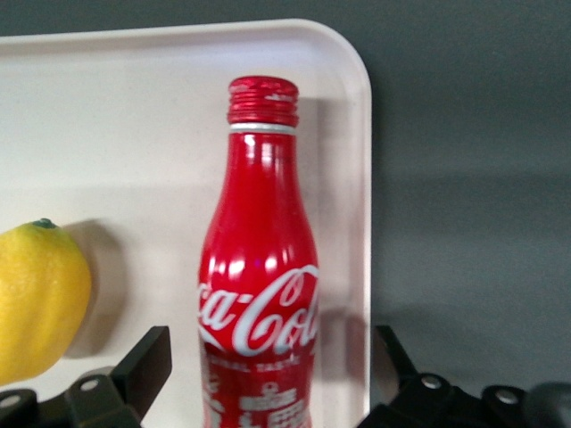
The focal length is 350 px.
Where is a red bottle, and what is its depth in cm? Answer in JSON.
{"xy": [259, 265], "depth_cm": 12.3}
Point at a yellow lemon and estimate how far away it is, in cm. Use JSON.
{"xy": [45, 269], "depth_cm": 14.9}
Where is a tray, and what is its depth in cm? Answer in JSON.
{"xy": [113, 127], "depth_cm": 17.4}
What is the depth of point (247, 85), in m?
0.13
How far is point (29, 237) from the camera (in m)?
0.15
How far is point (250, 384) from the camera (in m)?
0.13
